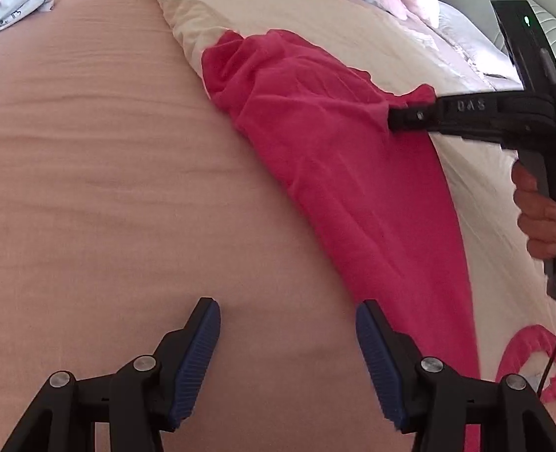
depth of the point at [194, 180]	0.14 m
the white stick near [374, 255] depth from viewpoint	can't see any white stick
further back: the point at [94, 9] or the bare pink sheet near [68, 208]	the point at [94, 9]
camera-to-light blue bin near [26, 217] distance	not in frame
